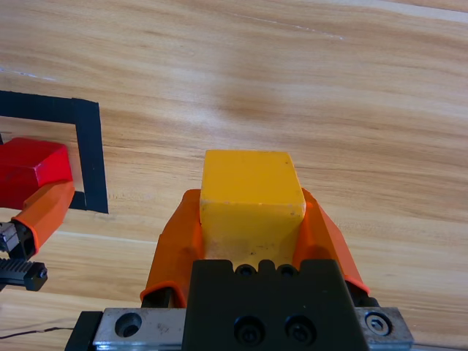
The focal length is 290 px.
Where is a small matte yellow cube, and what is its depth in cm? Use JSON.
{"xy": [252, 202], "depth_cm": 11.2}
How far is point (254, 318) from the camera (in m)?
0.066
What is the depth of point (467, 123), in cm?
21.5
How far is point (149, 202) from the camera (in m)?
0.255
